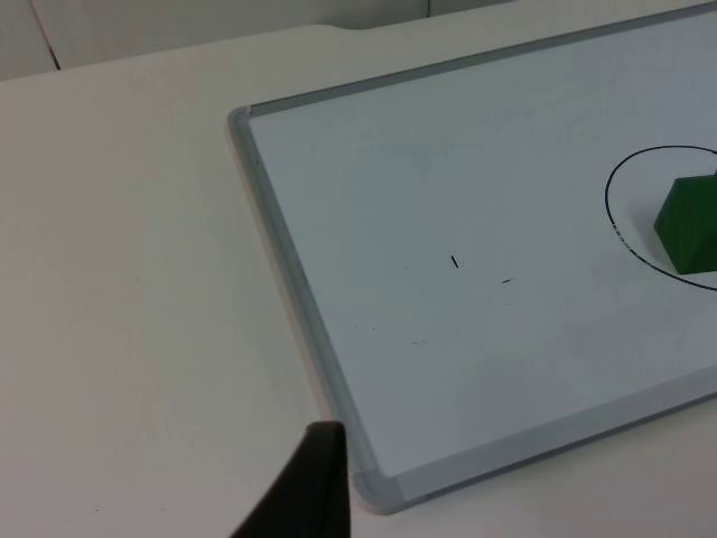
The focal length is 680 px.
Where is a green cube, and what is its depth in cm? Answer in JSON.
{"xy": [686, 226], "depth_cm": 47.9}
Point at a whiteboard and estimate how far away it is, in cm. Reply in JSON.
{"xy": [494, 325], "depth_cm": 46.1}
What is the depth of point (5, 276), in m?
0.499
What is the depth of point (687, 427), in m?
0.415
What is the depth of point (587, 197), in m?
0.538
